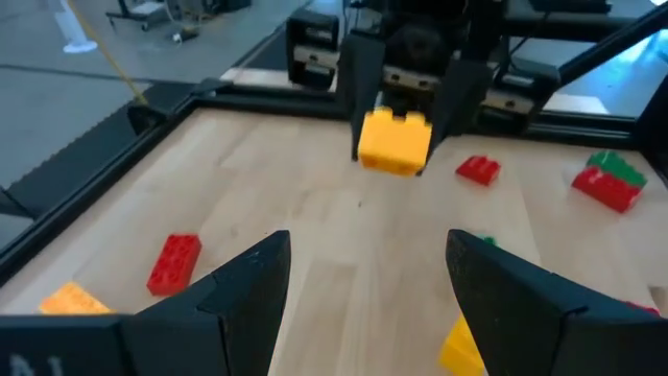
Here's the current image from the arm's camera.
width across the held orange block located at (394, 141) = 3.5 cm.
